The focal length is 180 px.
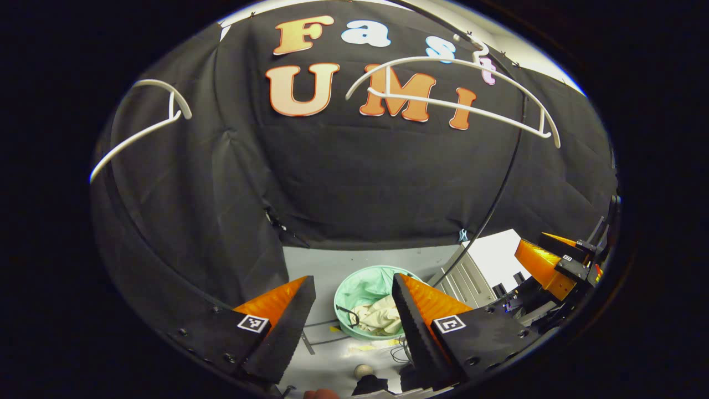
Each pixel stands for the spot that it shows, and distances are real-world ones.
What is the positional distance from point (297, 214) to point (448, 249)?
1.402 meters

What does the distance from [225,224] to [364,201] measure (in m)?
0.848

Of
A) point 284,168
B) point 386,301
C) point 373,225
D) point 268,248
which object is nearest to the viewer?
point 386,301

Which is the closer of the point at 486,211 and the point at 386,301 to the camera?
the point at 386,301

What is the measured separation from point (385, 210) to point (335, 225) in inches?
14.82

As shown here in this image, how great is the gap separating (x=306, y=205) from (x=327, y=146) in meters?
0.465

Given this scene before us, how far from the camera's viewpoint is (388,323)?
0.685m

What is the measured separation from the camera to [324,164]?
3.073 ft

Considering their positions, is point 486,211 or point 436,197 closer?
point 436,197

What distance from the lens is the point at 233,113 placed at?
0.626 meters

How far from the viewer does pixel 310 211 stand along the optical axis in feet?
3.784

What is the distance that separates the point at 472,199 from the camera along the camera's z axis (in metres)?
1.261

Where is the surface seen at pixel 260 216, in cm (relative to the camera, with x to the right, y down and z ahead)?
(-61.5, 10.9, 103.1)

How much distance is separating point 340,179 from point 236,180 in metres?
0.602

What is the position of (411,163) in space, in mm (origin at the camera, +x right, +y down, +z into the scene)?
(340, -260, 993)

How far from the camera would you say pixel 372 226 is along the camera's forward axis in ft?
4.299

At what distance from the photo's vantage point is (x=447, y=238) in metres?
1.522

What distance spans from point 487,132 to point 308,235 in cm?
158.7

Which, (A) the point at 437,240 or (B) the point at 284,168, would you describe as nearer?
(B) the point at 284,168

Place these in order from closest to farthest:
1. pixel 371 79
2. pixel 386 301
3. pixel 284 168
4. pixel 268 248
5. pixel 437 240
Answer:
pixel 371 79 < pixel 386 301 < pixel 284 168 < pixel 268 248 < pixel 437 240

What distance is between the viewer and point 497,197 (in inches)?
21.13

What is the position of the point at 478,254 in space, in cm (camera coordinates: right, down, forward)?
(63.5, 30.9, 70.9)

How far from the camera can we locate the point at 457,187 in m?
1.159
